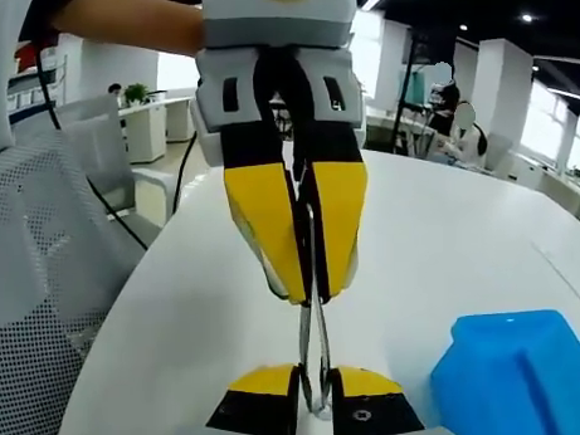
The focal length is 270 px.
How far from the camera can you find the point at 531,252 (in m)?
0.298

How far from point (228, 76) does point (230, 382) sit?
168mm

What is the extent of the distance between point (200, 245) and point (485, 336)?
0.263 meters

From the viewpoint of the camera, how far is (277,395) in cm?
7.4

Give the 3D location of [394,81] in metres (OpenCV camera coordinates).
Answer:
(1.592, -2.248, 3.641)

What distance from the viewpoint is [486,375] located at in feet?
0.283

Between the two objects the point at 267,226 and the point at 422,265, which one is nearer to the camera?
the point at 267,226

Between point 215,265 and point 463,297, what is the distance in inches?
9.53

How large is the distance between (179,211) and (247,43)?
25.7 cm

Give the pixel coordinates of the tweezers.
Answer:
(312, 318)

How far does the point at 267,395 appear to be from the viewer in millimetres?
74

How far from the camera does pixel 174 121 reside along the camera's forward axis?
365.3 centimetres

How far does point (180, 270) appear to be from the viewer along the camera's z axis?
22.7cm

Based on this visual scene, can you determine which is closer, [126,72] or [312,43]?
[312,43]

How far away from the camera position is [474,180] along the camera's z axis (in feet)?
2.059

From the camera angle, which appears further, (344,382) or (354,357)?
(354,357)

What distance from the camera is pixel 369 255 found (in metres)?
0.266

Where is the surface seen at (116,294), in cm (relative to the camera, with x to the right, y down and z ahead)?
(-16.8, 6.7, 20.7)
